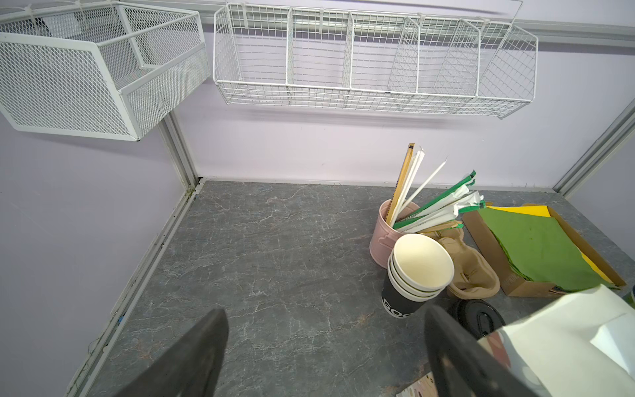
Q: How should I move, left or right, to get my gripper in line with the black round lid?
A: right
Q: Estimate the camera's range to the black round lid. In inches, please. Number only.
A: 15.2
